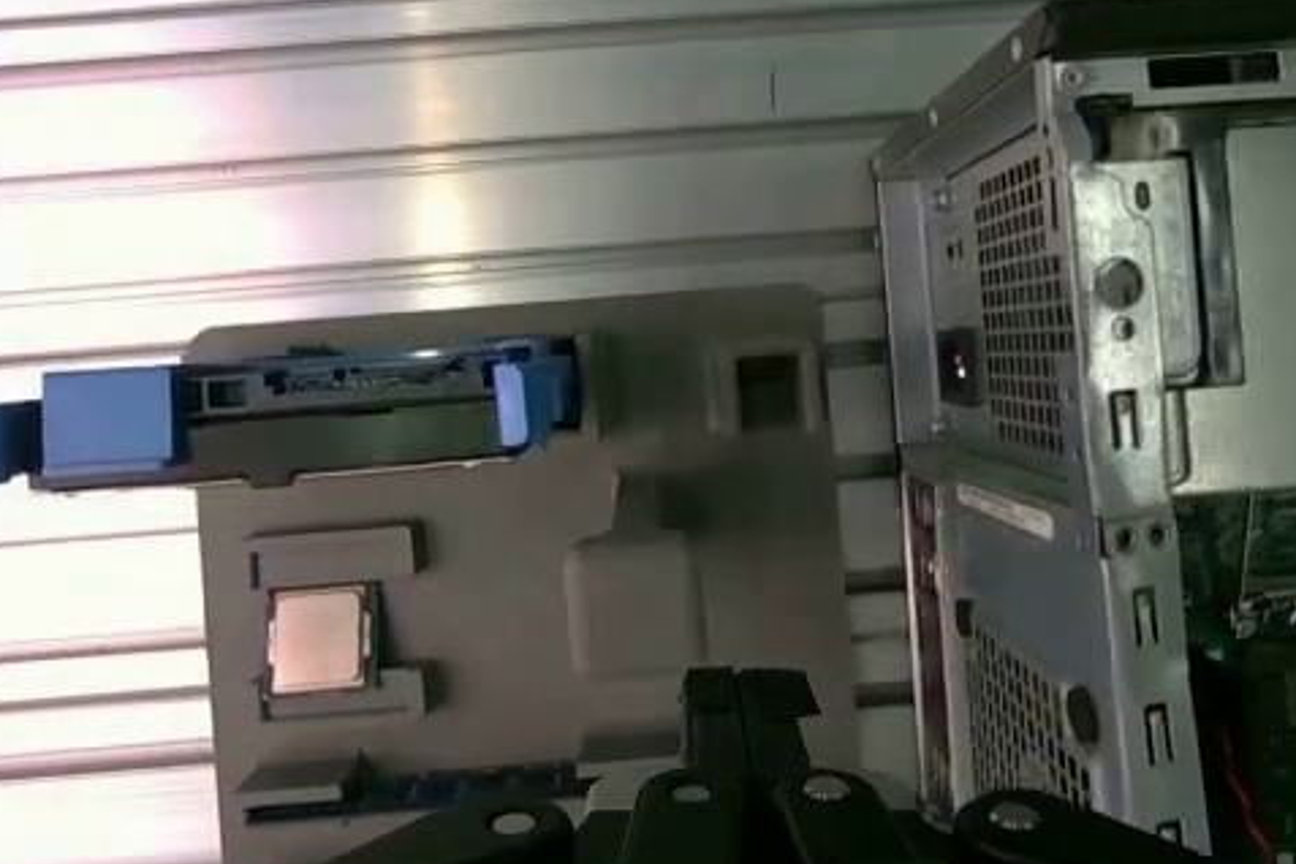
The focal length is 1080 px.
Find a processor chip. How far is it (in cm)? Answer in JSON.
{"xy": [324, 628], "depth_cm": 35.6}
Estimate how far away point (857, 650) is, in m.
0.37
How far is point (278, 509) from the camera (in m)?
0.36
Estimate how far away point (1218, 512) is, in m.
0.36
